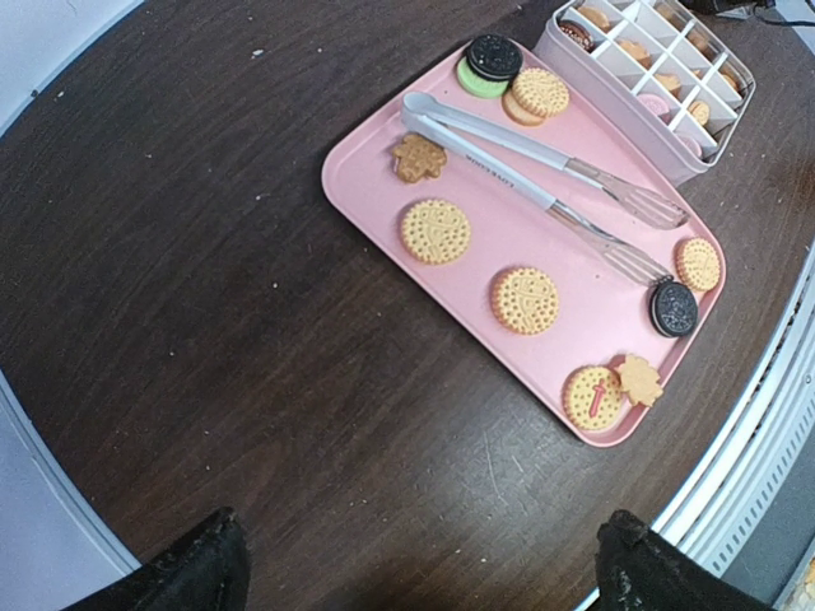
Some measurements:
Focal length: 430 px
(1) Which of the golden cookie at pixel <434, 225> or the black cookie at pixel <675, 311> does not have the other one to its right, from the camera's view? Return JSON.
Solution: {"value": "the black cookie"}
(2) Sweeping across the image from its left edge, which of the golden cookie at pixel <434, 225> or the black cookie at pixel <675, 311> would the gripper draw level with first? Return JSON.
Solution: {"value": "the golden cookie"}
